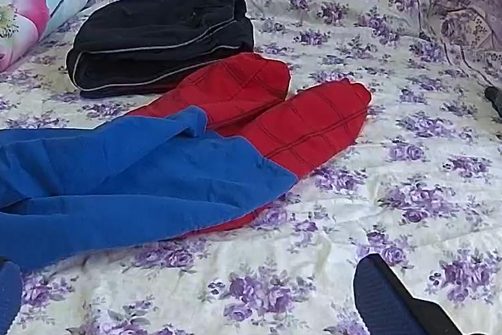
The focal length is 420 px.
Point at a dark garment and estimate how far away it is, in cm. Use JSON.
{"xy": [136, 46], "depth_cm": 51.7}
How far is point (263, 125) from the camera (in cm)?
39.4
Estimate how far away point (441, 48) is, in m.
0.676
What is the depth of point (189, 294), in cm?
25.6
